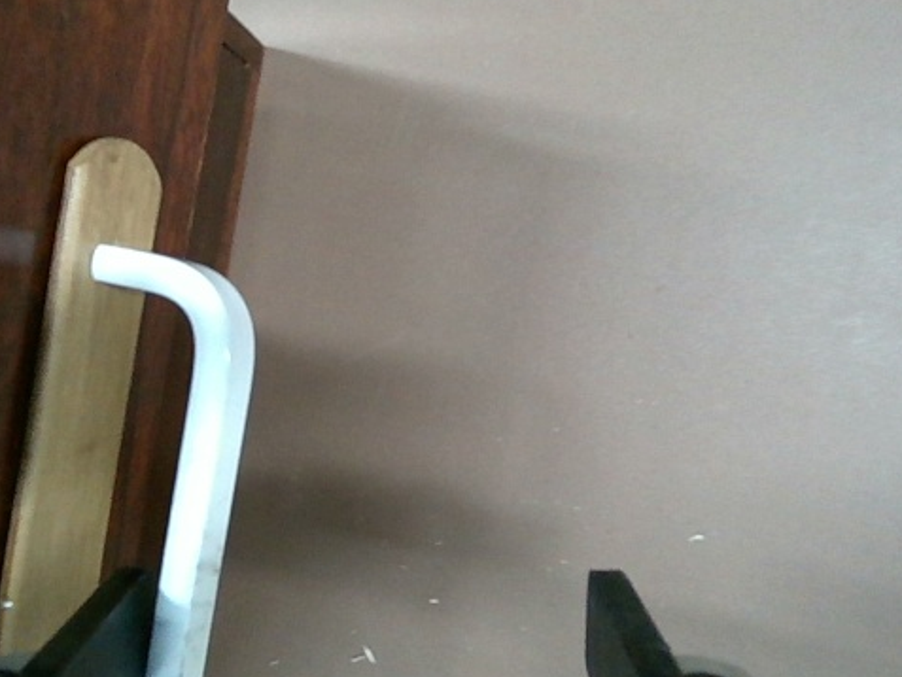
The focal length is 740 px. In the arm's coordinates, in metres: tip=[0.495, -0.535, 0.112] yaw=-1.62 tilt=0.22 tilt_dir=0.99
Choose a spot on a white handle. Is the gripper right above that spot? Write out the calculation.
White handle: at (220, 384)
Where the gripper would land: (451, 500)
Offset right in the picture ≈ -0.021 m
Offset up in the picture ≈ 0.052 m
Picture right, in the arm's axes = (cos(yaw), sin(yaw)) = (cos(-1.62), sin(-1.62)) = (-0.049, -0.999)
Picture up, in the arm's axes = (-sin(yaw), cos(yaw)) = (0.999, -0.049)
Move = offset right × picture right + offset up × picture up = -0.021 × (-0.049, -0.999) + 0.052 × (0.999, -0.049) = (0.053, 0.018) m
Goal = tip + move = (0.495, -0.535) + (0.053, 0.018) = (0.548, -0.517) m
Distance to move = √(0.053² + 0.018²) = 0.056 m
Lined up (within 0.02 m)? 0.056 ≥ 0.02, so no
